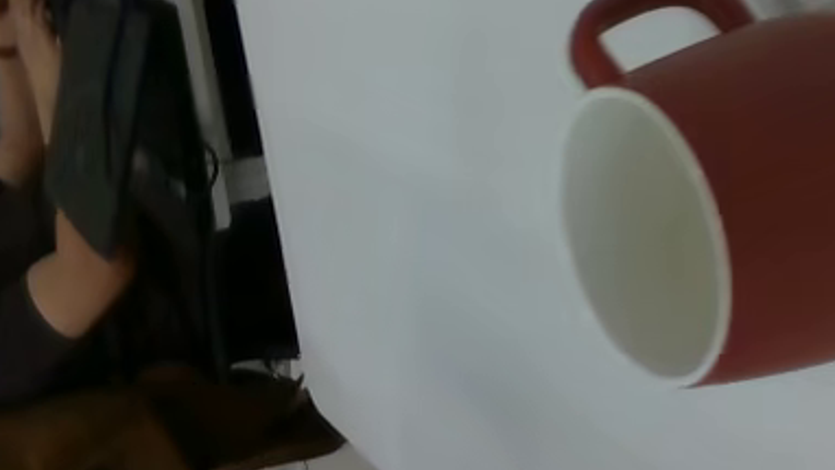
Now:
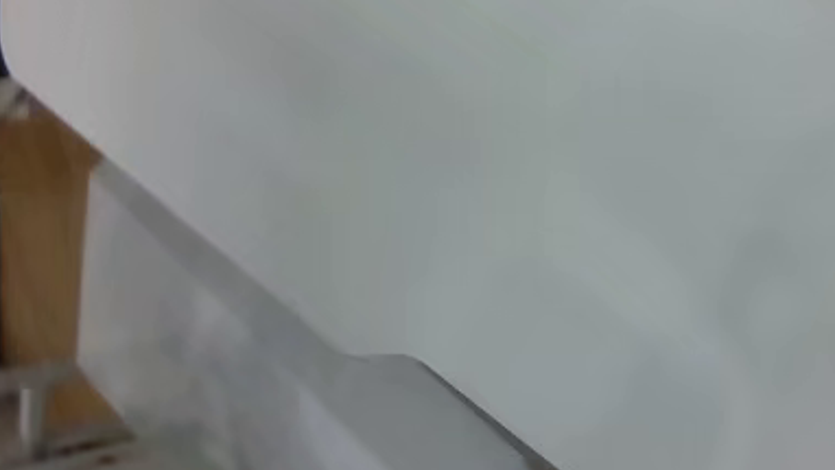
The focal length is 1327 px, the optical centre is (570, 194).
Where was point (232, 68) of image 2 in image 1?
[459, 412]
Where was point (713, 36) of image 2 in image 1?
[784, 408]
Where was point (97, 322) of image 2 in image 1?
out of view
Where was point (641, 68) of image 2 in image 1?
[739, 434]
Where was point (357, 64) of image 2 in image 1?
[541, 415]
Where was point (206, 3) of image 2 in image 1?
[431, 356]
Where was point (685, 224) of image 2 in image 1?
out of view
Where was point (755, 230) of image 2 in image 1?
out of view
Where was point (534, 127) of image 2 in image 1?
out of view
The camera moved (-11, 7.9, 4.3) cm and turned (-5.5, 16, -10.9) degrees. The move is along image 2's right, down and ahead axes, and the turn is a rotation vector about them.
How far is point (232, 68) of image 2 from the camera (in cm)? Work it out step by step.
Match in image 1: (459, 412)
Lens distortion: small
With the camera's turn undone = (459, 412) rotated by (5.5, -16, 10.9) degrees = (41, 230)
Disparity in x = 41 - 232 = -191 px
Pixels from centre = 41 - 570 = -529 px
Depth = (focal length × move right - pixels from centre × move ahead) / disparity = (1327 × (-11) - (-529) × 4.3) / (-191) = (-14597 - (-2274.7)) / (-191) = -12322.3 / (-191) = 64.5 cm
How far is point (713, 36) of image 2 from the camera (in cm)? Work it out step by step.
Match in image 1: (784, 408)
Lens distortion: small
With the camera's turn undone = (784, 408) rotated by (5.5, -16, 10.9) degrees = (381, 279)
Disparity in x = 381 - 713 = -332 px
Pixels from centre = 381 - 570 = -189 px
Depth = (focal length × move right - pixels from centre × move ahead) / disparity = (1327 × (-11) - (-189) × 4.3) / (-332) = (-14597 - (-812.7)) / (-332) = -13784.3 / (-332) = 41.5 cm
